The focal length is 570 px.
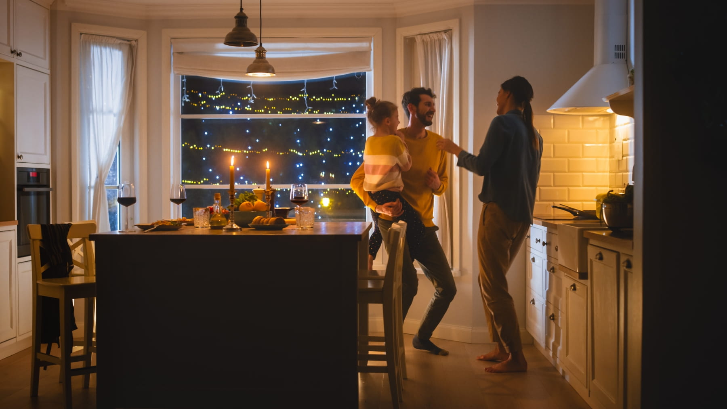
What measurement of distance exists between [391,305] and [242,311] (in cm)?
69

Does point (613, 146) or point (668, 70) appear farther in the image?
point (613, 146)

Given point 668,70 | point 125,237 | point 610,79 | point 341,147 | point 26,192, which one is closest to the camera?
point 668,70

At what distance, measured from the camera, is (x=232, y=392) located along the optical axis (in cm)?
258

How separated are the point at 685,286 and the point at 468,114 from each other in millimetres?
2518

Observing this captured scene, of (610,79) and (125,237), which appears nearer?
(125,237)

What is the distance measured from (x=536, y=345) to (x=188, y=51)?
3.56m

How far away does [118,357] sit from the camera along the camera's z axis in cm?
261

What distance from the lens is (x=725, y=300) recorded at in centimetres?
195

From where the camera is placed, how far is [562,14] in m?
4.17

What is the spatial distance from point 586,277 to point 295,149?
9.36 feet

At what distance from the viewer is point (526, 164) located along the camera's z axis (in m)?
3.24

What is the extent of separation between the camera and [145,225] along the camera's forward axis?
2791mm

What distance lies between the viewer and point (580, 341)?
9.21 ft

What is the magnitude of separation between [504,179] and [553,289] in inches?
27.7

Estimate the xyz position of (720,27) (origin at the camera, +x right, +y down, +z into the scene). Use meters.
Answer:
(1.21, -0.60, 1.94)

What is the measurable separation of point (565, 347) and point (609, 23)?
203cm

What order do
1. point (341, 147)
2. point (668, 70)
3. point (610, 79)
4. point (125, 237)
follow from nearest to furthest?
point (668, 70) < point (125, 237) < point (610, 79) < point (341, 147)

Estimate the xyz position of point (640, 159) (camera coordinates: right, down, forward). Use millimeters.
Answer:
(979, -160, 2010)

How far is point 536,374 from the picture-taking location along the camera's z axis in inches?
133

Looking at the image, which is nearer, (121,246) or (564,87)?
(121,246)

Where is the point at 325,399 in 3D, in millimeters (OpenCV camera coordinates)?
(-171, 876, 2547)

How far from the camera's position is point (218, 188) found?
16.1 feet
